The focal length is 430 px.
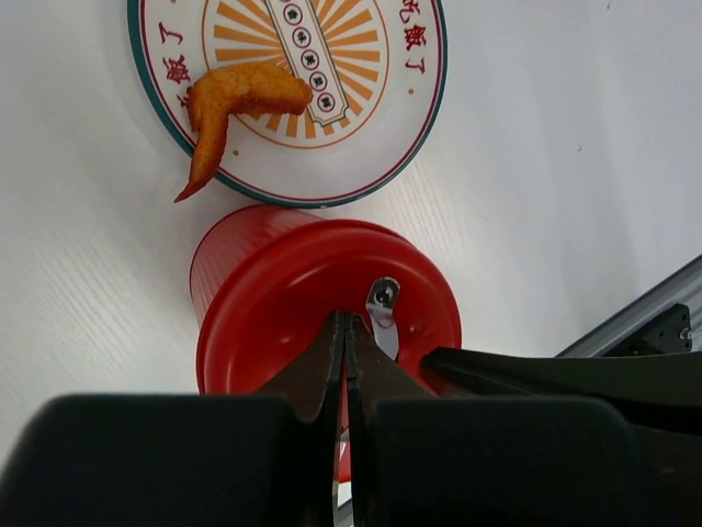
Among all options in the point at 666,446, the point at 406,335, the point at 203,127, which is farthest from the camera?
the point at 203,127

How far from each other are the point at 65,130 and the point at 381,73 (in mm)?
200

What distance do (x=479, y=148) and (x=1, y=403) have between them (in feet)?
1.23

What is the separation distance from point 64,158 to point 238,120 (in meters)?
0.10

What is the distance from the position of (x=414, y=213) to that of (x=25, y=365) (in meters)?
0.28

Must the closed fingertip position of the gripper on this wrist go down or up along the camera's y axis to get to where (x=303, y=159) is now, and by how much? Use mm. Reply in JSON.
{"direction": "up", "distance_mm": 92}

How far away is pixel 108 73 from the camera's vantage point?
242 millimetres

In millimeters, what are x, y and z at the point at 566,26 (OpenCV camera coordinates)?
(179, -201, 354)

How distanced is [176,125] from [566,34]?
323mm

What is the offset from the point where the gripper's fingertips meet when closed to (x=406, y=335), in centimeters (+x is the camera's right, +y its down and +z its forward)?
(2.2, 0.6, 1.0)

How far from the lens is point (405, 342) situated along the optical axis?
0.16m

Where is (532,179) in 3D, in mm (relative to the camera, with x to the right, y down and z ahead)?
(158, -77, 374)

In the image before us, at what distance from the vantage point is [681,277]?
48.3cm

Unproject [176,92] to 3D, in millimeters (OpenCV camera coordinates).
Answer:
(-103, -102, 247)

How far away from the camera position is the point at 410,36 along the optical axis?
0.962ft

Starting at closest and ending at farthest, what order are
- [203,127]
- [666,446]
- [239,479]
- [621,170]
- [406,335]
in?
[239,479]
[666,446]
[406,335]
[203,127]
[621,170]

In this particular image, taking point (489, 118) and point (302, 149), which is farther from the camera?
point (489, 118)

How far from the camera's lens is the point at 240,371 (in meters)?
0.14

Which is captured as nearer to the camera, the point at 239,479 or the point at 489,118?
the point at 239,479

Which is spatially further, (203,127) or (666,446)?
(203,127)

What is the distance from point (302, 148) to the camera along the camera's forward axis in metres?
0.29

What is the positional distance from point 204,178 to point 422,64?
0.17 m

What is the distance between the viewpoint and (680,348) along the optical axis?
490 mm

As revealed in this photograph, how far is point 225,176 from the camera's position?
26.3 cm

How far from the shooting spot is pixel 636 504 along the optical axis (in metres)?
0.03

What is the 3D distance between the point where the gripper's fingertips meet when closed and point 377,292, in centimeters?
1.5

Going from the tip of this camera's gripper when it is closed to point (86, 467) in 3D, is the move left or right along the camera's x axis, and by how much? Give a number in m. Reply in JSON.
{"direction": "left", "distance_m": 0.017}
